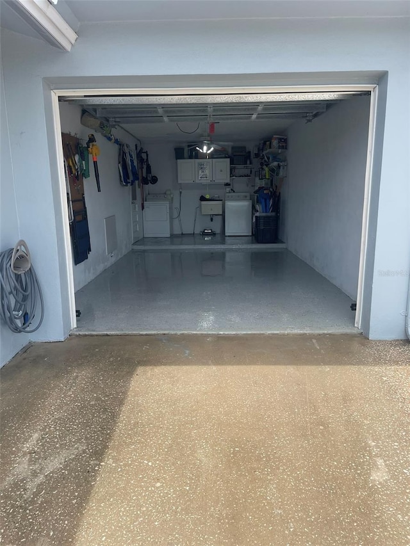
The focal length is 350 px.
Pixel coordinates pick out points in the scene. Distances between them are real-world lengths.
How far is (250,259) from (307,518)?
5.40 meters

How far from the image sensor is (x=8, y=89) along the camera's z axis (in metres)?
2.73

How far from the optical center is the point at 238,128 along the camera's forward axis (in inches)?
269

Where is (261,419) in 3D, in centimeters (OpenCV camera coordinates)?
(33, 85, 205)

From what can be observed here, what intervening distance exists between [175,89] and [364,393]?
2708 millimetres

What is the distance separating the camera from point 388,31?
262cm

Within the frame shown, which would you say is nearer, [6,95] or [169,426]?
[169,426]

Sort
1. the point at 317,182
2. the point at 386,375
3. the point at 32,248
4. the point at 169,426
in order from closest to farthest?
the point at 169,426, the point at 386,375, the point at 32,248, the point at 317,182

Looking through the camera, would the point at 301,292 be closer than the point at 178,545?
No

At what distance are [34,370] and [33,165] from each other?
1.62 metres

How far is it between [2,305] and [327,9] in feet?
10.3

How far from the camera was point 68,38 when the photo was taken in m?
2.53

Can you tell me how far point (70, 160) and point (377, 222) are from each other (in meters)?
3.49

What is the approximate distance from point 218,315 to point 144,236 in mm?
5874

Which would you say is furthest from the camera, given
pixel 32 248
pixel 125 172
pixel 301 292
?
pixel 125 172

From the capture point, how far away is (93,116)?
4883 millimetres

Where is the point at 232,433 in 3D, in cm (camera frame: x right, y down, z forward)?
(15, 89, 193)

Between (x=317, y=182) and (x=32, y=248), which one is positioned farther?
(x=317, y=182)

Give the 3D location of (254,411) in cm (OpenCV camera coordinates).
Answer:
(30, 84, 213)

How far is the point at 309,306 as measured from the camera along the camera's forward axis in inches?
152

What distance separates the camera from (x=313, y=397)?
2.25 metres

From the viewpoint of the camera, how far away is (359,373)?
99.3 inches

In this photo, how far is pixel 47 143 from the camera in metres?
2.82
